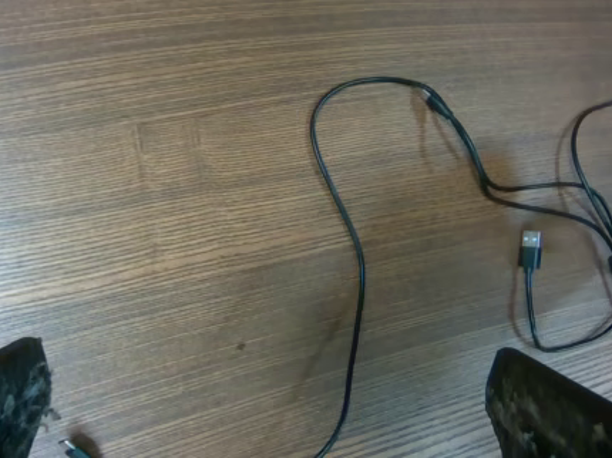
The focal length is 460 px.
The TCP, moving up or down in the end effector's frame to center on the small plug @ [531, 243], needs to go 0.114 m down.
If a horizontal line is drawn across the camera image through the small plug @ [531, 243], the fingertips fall below it.
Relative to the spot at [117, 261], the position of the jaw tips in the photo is lower.
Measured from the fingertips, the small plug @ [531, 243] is 0.332 m away.
